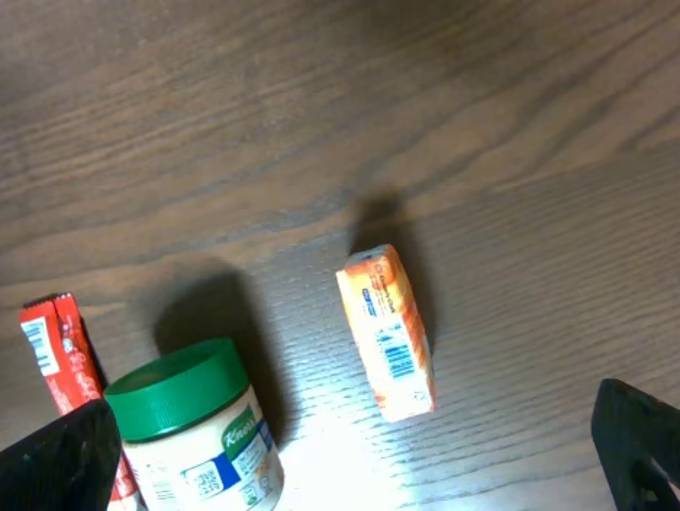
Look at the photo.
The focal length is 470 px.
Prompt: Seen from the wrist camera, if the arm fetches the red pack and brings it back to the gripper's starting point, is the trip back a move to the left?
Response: no

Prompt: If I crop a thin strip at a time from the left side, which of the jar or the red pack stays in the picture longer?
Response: the jar

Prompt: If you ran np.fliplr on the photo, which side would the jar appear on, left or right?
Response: right

